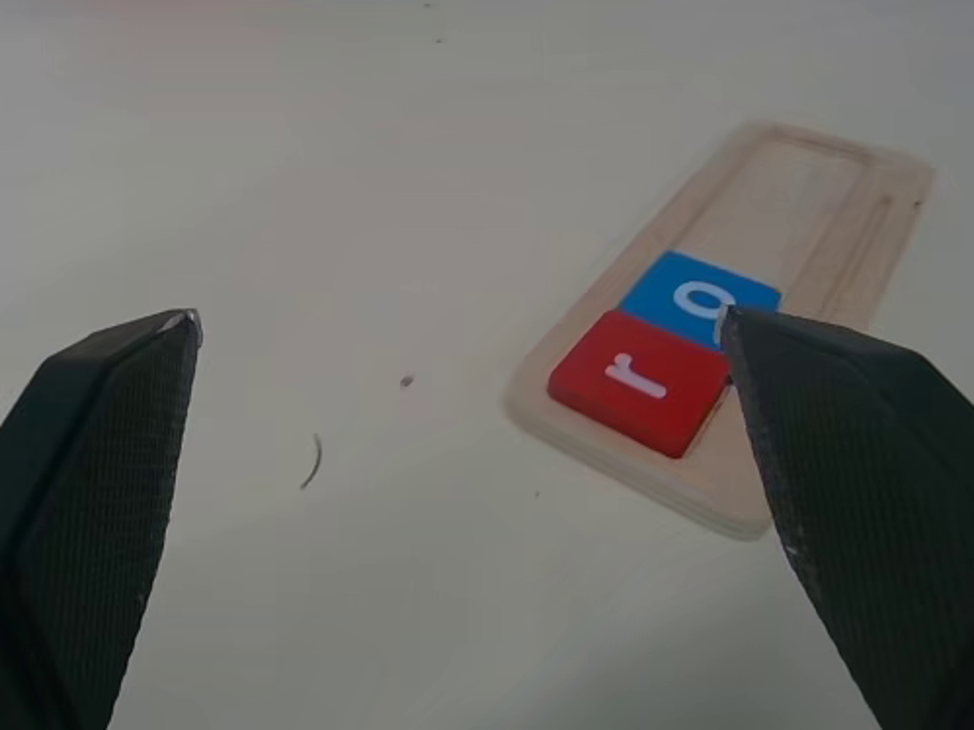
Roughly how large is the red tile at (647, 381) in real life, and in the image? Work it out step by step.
Actual span ≈ 3.1 cm
Opposite edges: (576, 346), (709, 413)
Apparent span = √((709 − 576)² + (413 − 346)²) = 149 px
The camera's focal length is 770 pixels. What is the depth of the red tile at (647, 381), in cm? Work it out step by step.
Distance from the camera = focal length × actual span ÷ apparent span = 770 × 3.1 ÷ 149 = 16.0 cm
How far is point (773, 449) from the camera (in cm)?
9.1
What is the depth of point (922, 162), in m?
0.244
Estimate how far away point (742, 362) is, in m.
0.098
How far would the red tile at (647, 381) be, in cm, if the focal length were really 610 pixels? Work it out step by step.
Distance from the camera = focal length × actual span ÷ apparent span = 610 × 3.1 ÷ 149 = 12.7 cm
